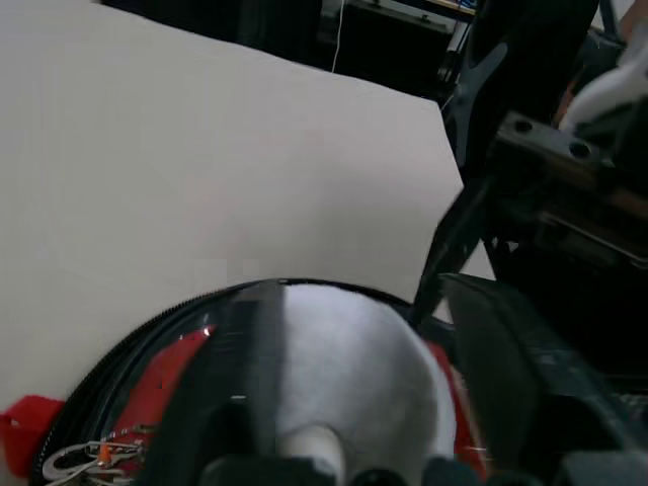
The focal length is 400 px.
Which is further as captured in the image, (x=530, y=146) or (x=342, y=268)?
(x=342, y=268)

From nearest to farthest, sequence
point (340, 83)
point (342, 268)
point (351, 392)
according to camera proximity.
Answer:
1. point (351, 392)
2. point (342, 268)
3. point (340, 83)

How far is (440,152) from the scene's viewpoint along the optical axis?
39.2 cm

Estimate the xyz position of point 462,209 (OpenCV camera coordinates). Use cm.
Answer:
(4.5, -1.2, 12.9)

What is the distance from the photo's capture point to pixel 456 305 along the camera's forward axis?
87 mm

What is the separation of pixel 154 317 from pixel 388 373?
107 mm

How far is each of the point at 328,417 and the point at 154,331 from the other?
9.2 cm

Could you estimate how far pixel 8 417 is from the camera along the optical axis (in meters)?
0.12

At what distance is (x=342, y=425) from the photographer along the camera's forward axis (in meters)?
0.09

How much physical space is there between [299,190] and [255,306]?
0.672 feet

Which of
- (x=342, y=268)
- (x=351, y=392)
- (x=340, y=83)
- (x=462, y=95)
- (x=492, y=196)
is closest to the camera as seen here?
(x=351, y=392)

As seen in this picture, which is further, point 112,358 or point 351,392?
point 112,358

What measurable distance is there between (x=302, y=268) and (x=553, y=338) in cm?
16.7

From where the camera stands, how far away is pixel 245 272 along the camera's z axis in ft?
0.69

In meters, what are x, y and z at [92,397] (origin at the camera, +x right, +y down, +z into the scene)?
(-0.077, 0.051, 0.132)

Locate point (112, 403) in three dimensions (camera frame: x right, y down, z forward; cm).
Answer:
(-7.1, 5.3, 13.2)

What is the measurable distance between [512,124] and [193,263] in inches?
6.22

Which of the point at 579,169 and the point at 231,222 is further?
the point at 231,222

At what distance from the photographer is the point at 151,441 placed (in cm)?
6.3

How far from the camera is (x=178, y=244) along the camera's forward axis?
211mm

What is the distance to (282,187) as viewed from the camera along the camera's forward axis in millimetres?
274

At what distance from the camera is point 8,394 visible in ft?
0.45

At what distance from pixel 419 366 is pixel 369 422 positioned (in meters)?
0.02
